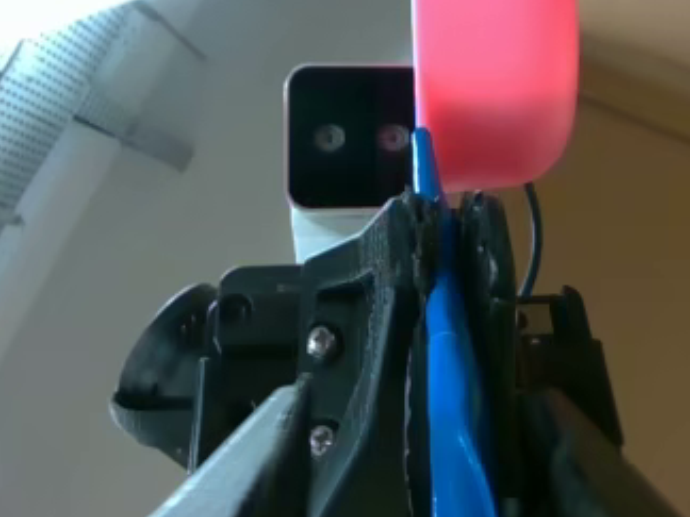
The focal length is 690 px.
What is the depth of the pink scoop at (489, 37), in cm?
14.3
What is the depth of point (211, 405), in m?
0.166
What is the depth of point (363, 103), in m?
0.196
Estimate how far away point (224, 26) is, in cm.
245.5
